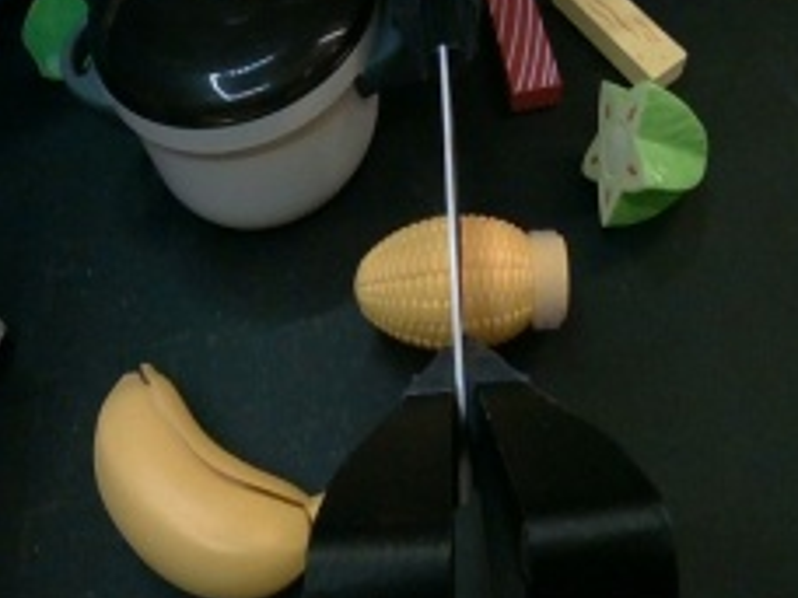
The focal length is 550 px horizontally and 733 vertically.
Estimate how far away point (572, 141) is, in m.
0.251
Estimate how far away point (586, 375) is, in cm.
20.3
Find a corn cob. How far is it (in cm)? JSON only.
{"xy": [516, 278], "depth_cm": 18.6}
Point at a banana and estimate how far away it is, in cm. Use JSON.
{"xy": [211, 522], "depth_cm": 15.4}
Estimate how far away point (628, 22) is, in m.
0.268
